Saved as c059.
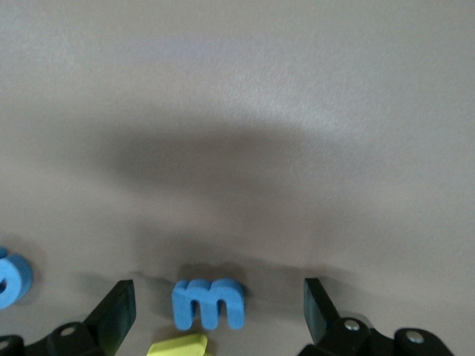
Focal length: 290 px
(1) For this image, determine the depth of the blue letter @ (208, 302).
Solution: 14.5 cm
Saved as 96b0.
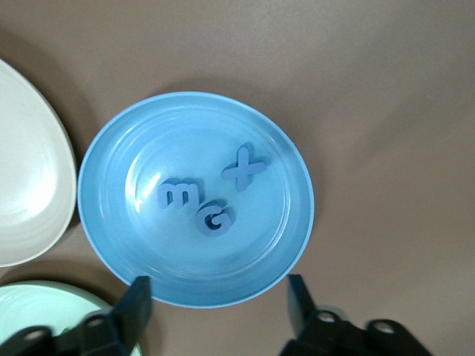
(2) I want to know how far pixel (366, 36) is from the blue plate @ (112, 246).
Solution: 27.6 cm
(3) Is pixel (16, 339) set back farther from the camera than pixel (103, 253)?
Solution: Nope
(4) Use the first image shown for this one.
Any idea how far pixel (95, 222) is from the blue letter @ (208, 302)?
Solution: 7.2 cm
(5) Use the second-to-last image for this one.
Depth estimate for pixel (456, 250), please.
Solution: 13.9 cm
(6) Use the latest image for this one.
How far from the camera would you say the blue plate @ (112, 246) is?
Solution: 26.0 cm
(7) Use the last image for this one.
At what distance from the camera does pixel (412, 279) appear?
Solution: 28.9 cm
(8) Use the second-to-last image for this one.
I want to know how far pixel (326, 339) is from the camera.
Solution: 9.5 cm
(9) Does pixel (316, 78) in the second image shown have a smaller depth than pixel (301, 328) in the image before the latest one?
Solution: Nope
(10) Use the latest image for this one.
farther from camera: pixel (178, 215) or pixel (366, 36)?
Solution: Pixel (178, 215)
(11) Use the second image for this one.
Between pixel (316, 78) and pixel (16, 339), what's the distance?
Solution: 23.4 cm
